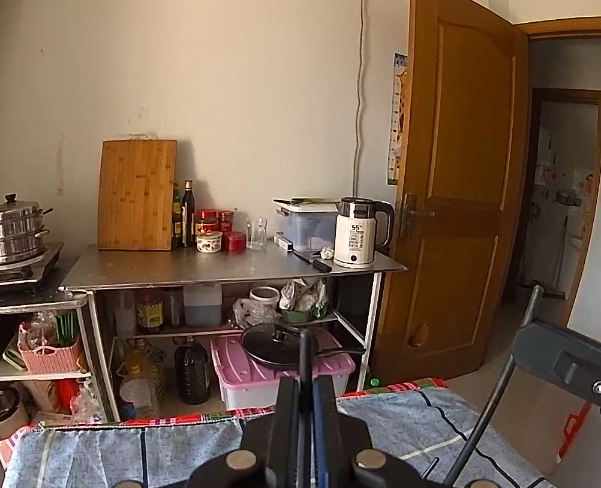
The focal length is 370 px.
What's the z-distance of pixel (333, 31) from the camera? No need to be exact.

Around 150 centimetres.

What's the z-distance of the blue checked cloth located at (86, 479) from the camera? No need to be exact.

Around 36 centimetres.

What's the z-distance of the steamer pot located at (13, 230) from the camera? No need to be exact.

Around 95 centimetres.

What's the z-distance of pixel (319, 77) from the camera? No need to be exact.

Around 154 centimetres.

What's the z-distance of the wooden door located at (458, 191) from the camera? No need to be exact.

Around 151 centimetres.

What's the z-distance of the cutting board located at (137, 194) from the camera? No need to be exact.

Around 134 centimetres.

